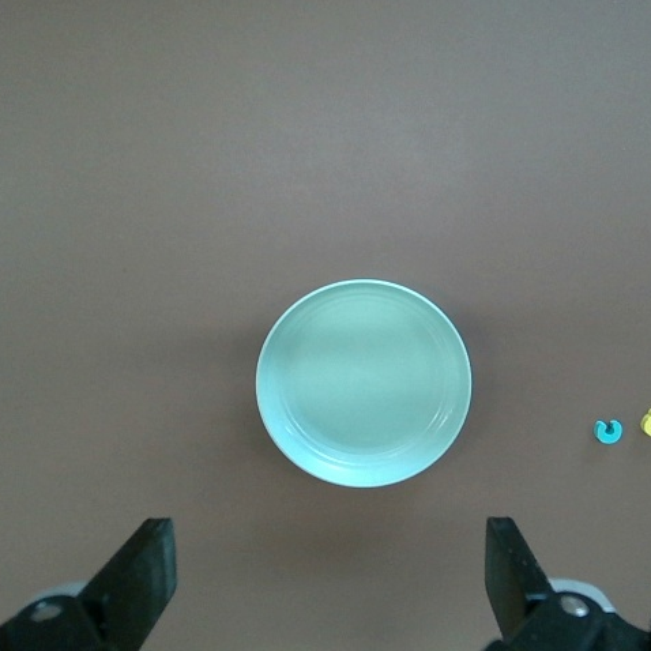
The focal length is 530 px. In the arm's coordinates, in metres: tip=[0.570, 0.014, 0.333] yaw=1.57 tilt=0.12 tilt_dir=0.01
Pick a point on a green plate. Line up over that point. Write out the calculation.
Green plate: at (362, 382)
Spot straight below the gripper: (353, 320)
Error right in the image ≈ 0.008 m
Error up in the image ≈ -0.060 m
Image right, in the arm's axes = (cos(yaw), sin(yaw)) = (cos(1.57), sin(1.57)) = (0.001, 1.000)
Image up, in the arm's axes = (-sin(yaw), cos(yaw)) = (-1.000, 0.001)
Move = error right × image right + error up × image up = 0.008 × (0.001, 1.000) + (-0.060) × (-1.000, 0.001) = (0.060, 0.008) m
Goal = tip + move = (0.570, 0.014) + (0.060, 0.008) = (0.630, 0.022) m
Distance to move = √(0.060² + 0.008²) = 0.061 m
Lined up to begin with (within 0.02 m)? 0.061 ≥ 0.02, so no
